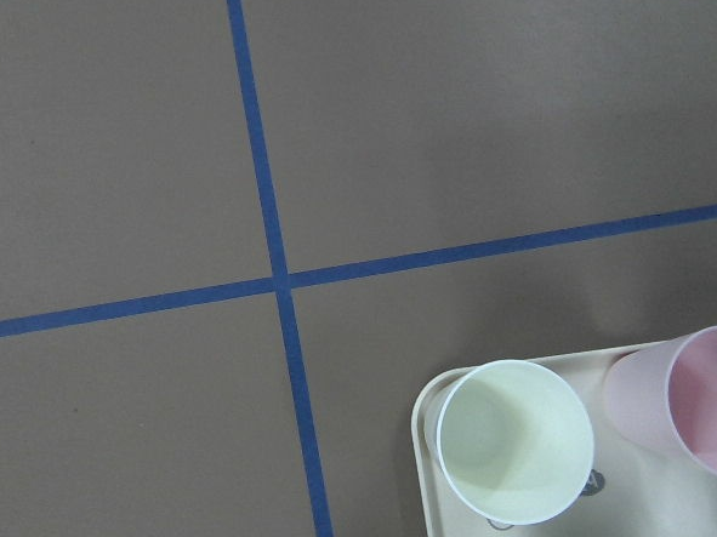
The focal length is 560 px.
Prompt: Is the pale green cup located at x=516, y=440 further away from the camera than the point at x=501, y=63?
Response: No.

Prompt: Estimate the distance between the camera and the point at x=175, y=536. Use inches.
Response: About 13.0 in.

Prompt: What's the distance from my viewpoint to the point at x=15, y=12, in inches?
Response: About 15.7 in.

Prompt: What's the distance from my viewpoint to the point at x=289, y=28, in inches?
Response: About 16.1 in.

Prompt: Estimate depth: the point at x=515, y=178. Use inches.
Response: About 15.5 in.

Prompt: depth of the point at x=538, y=430
Use inches.
Response: About 13.3 in.

